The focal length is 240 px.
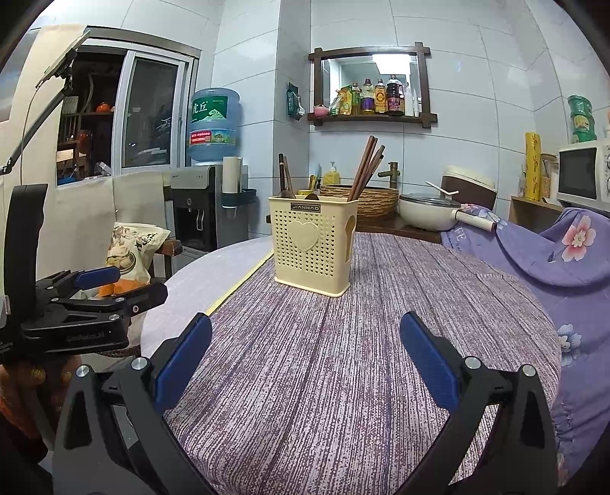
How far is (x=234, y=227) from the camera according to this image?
3.844 feet

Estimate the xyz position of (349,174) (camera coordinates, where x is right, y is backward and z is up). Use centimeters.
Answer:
(27.1, -135.9, 43.0)

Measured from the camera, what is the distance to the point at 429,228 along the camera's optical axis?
33.33 inches

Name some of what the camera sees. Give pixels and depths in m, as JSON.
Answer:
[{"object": "chopsticks", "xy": [366, 168], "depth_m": 0.360}, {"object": "pan", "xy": [427, 209], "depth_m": 0.810}]

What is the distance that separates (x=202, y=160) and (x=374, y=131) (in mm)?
971

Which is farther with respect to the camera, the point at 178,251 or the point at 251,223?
the point at 251,223

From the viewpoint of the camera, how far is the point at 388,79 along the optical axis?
42.92 inches

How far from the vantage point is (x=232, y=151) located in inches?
43.56

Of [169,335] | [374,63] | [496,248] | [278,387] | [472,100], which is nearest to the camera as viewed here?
[278,387]

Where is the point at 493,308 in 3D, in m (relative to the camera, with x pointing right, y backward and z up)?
(0.331, -0.301, -0.110)

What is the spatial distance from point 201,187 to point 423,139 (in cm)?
119.6

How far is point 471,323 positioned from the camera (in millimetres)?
273

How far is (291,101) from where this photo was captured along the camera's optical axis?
1095mm

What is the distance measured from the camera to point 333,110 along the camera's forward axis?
1.208m

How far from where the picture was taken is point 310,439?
142mm

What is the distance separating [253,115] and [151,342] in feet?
3.864

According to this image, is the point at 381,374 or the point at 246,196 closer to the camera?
the point at 381,374

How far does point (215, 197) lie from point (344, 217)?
2.762 feet
